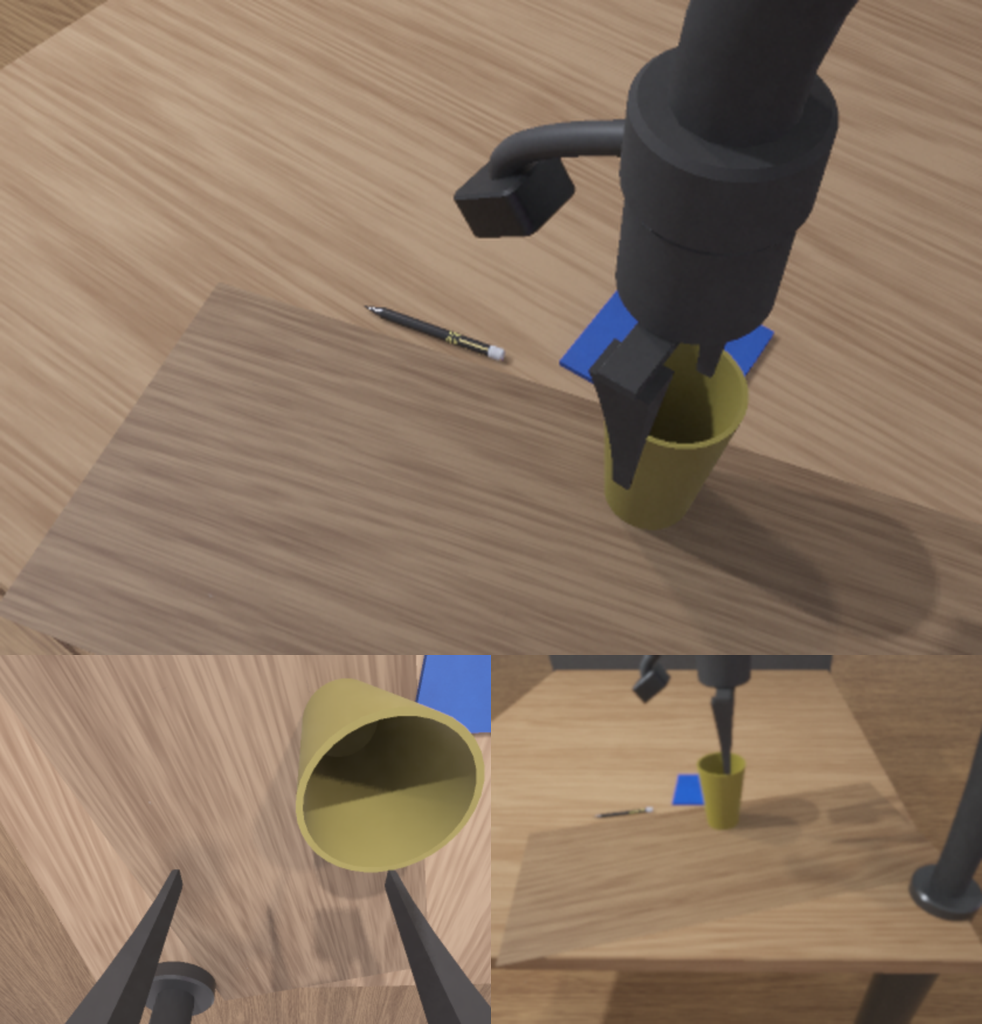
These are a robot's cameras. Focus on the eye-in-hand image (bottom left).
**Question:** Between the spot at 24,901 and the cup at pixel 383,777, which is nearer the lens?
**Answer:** The cup at pixel 383,777.

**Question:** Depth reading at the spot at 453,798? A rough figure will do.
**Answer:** 14 cm.

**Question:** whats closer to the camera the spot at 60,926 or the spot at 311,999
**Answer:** The spot at 60,926.

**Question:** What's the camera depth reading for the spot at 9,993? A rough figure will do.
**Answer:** 160 cm.

